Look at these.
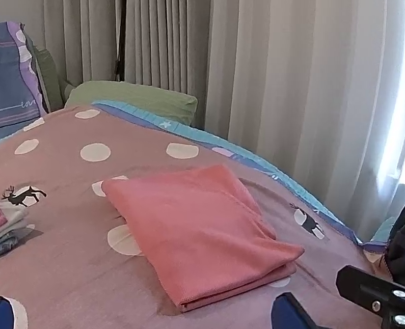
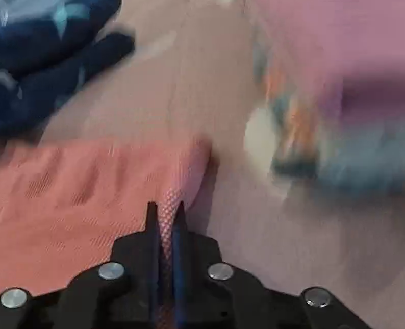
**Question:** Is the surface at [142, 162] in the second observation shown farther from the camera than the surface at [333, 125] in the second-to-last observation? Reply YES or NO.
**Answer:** NO

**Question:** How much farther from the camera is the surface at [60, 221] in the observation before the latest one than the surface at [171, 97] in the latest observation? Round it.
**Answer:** 23 cm

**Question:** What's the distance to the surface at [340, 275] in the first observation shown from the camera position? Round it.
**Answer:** 15 cm

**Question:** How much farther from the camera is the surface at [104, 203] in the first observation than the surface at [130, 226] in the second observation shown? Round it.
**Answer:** 36 cm

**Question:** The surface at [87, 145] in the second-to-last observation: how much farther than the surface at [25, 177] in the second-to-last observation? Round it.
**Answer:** 11 cm

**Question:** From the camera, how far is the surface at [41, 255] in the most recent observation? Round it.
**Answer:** 13 cm

